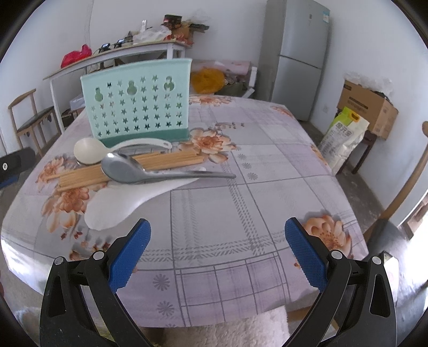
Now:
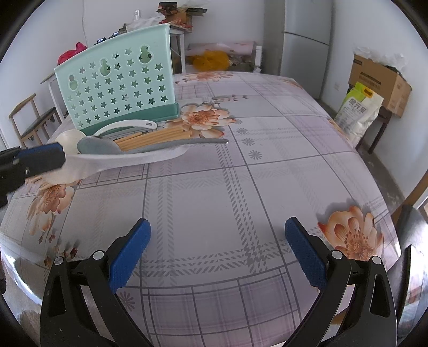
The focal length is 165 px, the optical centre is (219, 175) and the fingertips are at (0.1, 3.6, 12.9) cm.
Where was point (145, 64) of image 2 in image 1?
[167, 92]
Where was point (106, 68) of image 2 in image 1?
[133, 89]
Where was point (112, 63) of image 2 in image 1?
[139, 85]
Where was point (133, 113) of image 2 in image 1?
[151, 132]
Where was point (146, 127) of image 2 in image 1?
[163, 146]
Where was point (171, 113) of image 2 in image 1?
[183, 136]
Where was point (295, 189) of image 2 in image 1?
[282, 201]
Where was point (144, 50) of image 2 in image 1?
[168, 80]
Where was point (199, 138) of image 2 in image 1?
[210, 161]
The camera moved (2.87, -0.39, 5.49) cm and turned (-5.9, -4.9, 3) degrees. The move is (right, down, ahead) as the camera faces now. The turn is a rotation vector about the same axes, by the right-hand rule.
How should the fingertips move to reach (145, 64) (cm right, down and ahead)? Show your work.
Match in image 1: (167, 92)
Lens distortion: too large to triangulate
Depth by eye ≈ 16.6 cm
Right of the camera ≈ -9.9 cm
Down from the camera ≈ -14.7 cm
Offset = (right, down, depth) - fingertips = (-9.9, -14.7, 16.6) - (0.1, 3.6, 12.9) = (-10.0, -18.3, 3.7) cm
If I closed now, would that point be between the fingertips? no
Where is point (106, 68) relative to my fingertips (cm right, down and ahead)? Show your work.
Match in image 1: (133, 89)
Lens distortion: too large to triangulate
Depth by eye ≈ 14.8 cm
Right of the camera ≈ -15.3 cm
Down from the camera ≈ -14.5 cm
Offset = (right, down, depth) - fingertips = (-15.3, -14.5, 14.8) - (0.1, 3.6, 12.9) = (-15.4, -18.1, 1.9) cm
If I closed now, would that point be between the fingertips? no
